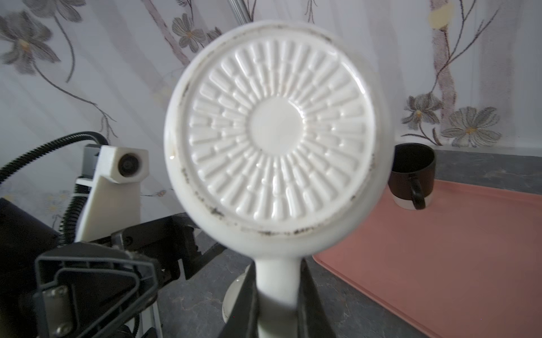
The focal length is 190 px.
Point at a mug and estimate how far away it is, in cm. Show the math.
Location: (411, 182)
Opposite edges: (408, 209), (415, 143)
Apparent size = √((415 - 408)² + (209 - 143)²) = 66 px
Physical size ≈ 12.5 cm
Distance = focal length × physical size / apparent size = 190 × 12.5 / 66 = 36.0 cm
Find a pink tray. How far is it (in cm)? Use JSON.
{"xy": [447, 263], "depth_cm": 29.8}
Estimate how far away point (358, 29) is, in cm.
49.4
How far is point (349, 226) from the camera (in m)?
0.07
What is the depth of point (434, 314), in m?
0.26
